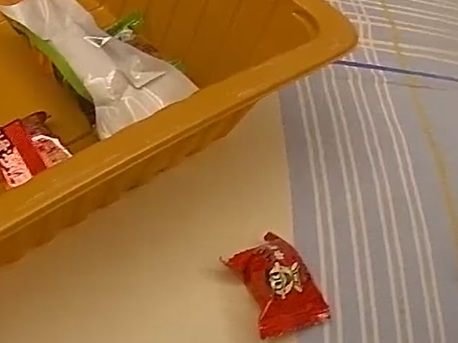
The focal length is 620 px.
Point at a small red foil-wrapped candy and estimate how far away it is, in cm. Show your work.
Position in the image: (274, 270)
Edge pixels: (257, 245), (298, 329)
Size in the image = √((298 − 257)² + (329 − 245)²) = 93 px
Physical size ≈ 3.3 cm
Distance from the camera = focal length × physical size ÷ size in the image = 620 × 3.3 ÷ 93 = 22.0 cm
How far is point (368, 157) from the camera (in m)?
0.273
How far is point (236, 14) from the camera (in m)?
0.251
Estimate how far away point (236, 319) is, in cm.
22.0
